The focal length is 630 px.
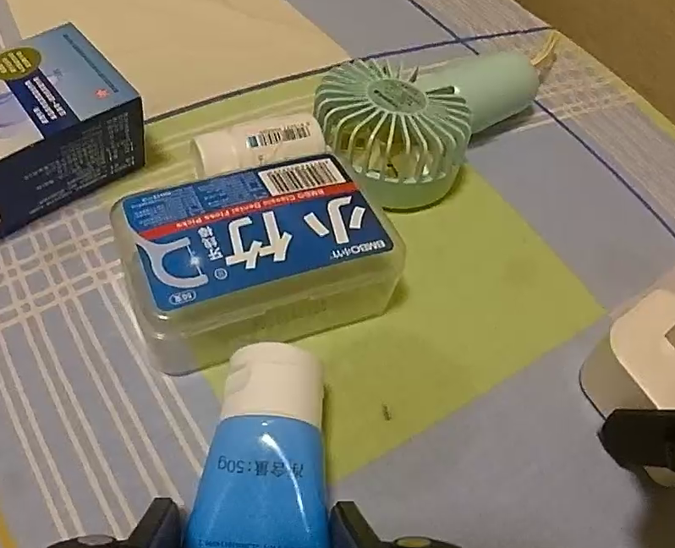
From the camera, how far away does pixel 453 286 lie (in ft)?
0.762

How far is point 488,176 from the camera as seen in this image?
275 millimetres

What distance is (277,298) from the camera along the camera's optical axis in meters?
0.186

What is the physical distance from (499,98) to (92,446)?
0.735ft

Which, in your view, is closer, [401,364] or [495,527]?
[495,527]

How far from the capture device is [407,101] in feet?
0.798

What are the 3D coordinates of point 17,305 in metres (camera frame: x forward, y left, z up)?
(0.198, 0.110, -0.009)

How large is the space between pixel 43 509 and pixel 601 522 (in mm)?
175

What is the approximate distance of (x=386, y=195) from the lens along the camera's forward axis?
0.244 metres

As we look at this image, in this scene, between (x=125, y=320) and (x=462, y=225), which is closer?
(x=125, y=320)

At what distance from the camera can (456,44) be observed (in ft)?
1.132

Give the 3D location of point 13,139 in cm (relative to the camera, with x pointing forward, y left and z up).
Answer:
(19.5, 11.0, 5.0)

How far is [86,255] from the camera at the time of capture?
216mm

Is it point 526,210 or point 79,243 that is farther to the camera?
point 526,210

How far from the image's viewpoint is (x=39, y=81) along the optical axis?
213mm

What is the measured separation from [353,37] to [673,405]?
0.246 m

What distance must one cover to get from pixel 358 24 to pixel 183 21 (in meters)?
0.097
